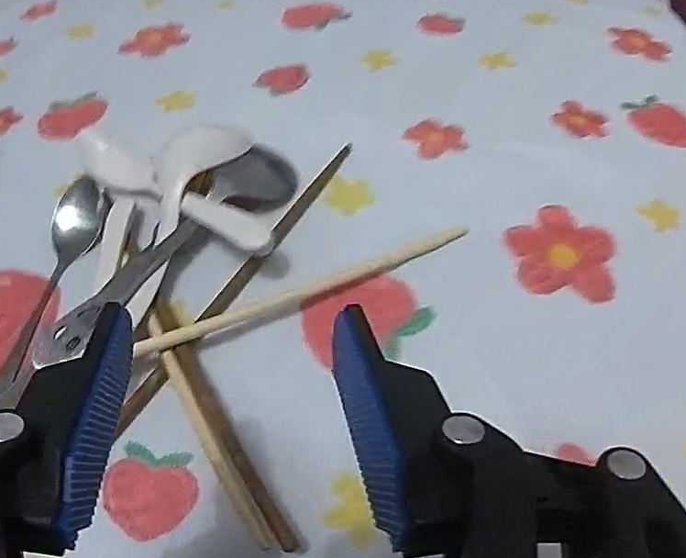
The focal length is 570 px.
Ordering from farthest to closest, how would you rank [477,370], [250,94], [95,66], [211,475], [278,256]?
1. [95,66]
2. [250,94]
3. [278,256]
4. [477,370]
5. [211,475]

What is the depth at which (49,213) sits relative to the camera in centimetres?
27.1

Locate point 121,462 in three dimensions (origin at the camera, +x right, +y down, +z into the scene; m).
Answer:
(-0.077, 0.070, 0.188)

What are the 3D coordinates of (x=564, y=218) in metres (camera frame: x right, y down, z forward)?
(0.109, -0.025, 0.261)

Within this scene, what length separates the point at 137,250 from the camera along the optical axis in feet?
0.83

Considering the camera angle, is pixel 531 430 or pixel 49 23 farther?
pixel 49 23

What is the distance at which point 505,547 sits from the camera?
64 mm

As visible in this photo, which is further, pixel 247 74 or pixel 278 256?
pixel 247 74

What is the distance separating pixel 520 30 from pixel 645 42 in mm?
108

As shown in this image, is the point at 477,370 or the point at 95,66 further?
the point at 95,66

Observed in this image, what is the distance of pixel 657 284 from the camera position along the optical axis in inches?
9.14

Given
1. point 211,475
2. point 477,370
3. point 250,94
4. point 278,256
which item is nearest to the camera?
point 211,475

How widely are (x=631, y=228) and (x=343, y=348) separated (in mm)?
201

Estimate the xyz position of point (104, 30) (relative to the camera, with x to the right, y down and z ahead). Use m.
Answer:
(-0.198, -0.207, 0.411)

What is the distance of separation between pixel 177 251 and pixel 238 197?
0.133 feet

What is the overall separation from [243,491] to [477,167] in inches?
7.69

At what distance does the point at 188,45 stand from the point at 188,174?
0.605 feet

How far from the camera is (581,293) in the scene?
0.764ft

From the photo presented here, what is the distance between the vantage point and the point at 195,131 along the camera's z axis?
27.1 cm

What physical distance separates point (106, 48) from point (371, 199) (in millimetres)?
270

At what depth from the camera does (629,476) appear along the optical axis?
0.246 ft

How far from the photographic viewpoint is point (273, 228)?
0.26 metres

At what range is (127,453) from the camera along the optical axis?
0.19 meters
